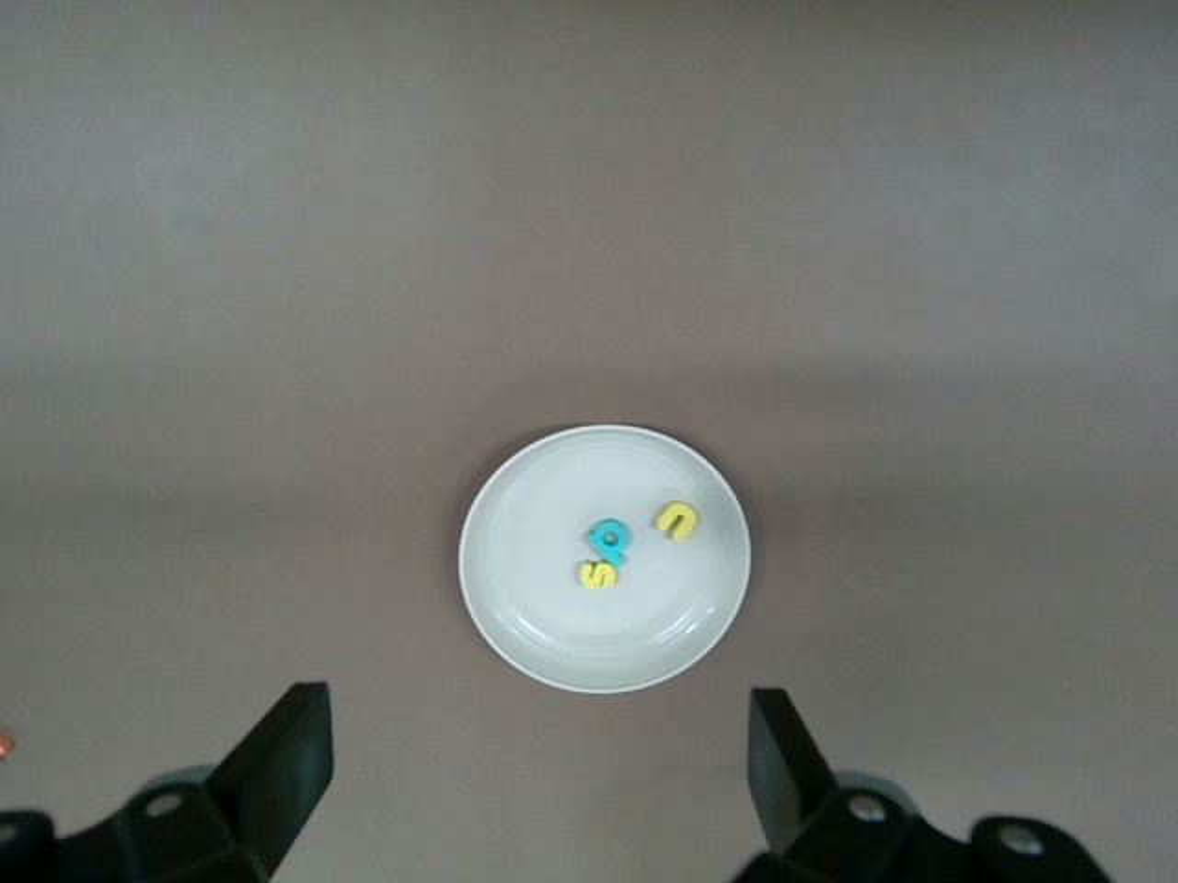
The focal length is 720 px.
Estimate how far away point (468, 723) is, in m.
0.540
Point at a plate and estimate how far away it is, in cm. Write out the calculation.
Pixel: (575, 504)
Edge pixels: (461, 559), (750, 559)
Apparent size = 750 - 461 = 289 px
Real size ≈ 19.9 cm
Depth = focal length × real size / apparent size = 720 × 19.9 / 289 = 49.6 cm
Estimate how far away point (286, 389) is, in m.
0.472
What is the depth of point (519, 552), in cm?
50.3
